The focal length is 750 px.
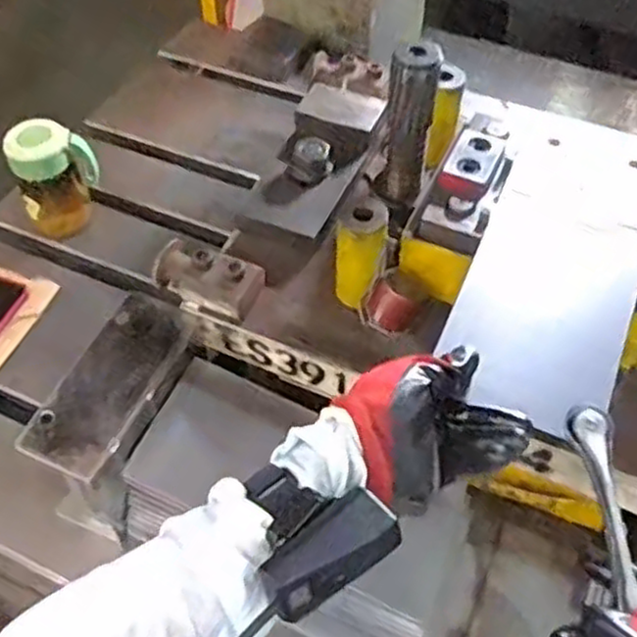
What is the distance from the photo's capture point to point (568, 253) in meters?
0.579

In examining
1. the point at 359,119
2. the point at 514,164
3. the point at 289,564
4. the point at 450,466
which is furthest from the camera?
the point at 359,119

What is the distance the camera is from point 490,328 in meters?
0.538

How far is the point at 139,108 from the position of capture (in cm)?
108.6

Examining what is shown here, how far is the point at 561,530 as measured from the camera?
0.641 m

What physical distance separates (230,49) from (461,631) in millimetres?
860

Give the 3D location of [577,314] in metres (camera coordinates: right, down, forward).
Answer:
(0.191, -0.003, 0.547)

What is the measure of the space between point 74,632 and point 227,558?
0.077m

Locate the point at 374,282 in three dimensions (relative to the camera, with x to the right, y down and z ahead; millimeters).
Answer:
(46, -30, 614)

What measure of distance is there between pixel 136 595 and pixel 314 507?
9.6 centimetres

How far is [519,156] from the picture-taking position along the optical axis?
63.5 cm

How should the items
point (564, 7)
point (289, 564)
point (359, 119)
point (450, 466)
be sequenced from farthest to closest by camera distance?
point (359, 119) > point (450, 466) > point (564, 7) > point (289, 564)

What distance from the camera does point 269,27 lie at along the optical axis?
108.0 cm

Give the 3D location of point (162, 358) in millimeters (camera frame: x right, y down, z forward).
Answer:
(-130, 33, 623)

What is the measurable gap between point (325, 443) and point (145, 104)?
2.651 feet

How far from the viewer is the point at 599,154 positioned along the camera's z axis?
648 millimetres

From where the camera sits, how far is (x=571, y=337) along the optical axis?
0.534 meters

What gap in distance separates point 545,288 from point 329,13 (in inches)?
27.62

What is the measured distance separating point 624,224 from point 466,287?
0.147 meters

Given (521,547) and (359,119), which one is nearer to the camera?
(521,547)

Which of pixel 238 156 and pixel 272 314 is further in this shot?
pixel 238 156

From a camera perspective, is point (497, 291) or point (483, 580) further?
point (483, 580)

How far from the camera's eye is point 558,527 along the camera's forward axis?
2.107ft
